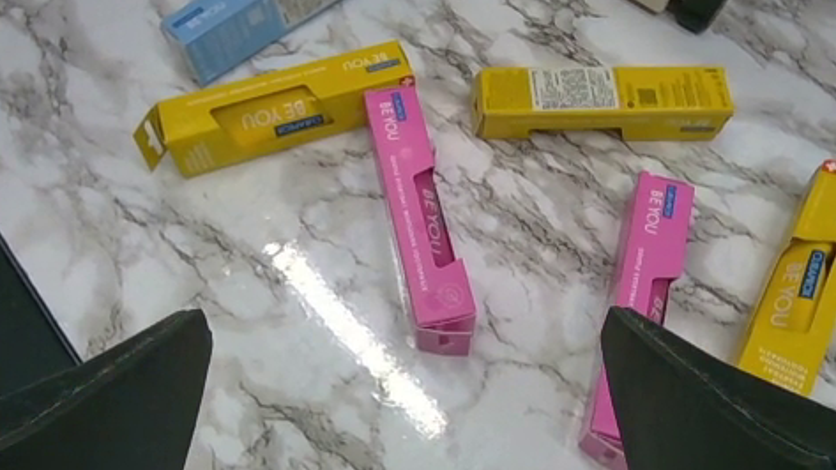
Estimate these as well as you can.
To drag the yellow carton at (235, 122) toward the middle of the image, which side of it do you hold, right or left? Right.
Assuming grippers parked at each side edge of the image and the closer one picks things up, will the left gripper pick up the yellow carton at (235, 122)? Yes.
